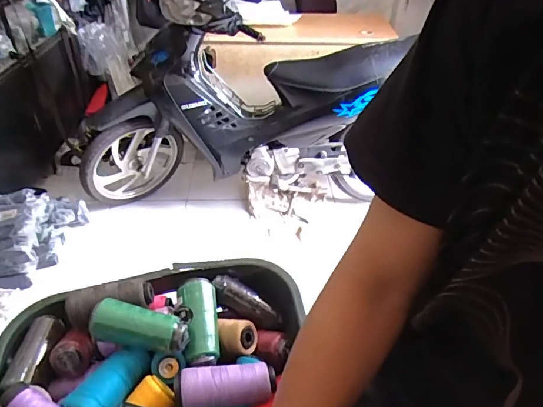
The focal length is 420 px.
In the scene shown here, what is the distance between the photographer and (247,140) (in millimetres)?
1898

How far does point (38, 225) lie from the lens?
5.630 ft

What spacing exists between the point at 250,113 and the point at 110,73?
119.7cm

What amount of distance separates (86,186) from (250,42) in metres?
1.04

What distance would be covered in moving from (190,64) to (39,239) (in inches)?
37.83

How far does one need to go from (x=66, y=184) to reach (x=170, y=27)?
3.713 ft

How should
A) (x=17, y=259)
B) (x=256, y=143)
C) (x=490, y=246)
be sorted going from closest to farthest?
1. (x=490, y=246)
2. (x=17, y=259)
3. (x=256, y=143)

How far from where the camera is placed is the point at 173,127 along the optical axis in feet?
6.12

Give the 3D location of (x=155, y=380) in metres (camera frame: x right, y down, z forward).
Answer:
(-0.139, 0.211, 0.491)

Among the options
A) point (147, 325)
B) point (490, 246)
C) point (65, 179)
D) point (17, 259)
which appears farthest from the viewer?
point (65, 179)

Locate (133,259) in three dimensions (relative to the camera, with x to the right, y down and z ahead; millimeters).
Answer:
(-667, 268, 2003)

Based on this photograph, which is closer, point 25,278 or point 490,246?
point 490,246

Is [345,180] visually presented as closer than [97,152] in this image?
No

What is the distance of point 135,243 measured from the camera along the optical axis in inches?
80.43

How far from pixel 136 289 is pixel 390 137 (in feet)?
1.42

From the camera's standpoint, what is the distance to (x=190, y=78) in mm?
1714

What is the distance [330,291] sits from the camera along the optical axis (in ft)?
1.18

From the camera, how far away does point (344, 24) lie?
2.68m

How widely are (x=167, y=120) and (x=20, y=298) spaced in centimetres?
92.2

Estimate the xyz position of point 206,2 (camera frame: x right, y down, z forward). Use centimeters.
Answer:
(-22.4, -69.3, 147.3)

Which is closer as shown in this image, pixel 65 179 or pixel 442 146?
pixel 442 146

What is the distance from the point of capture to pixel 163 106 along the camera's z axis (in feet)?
5.69

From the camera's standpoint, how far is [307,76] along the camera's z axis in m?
1.69
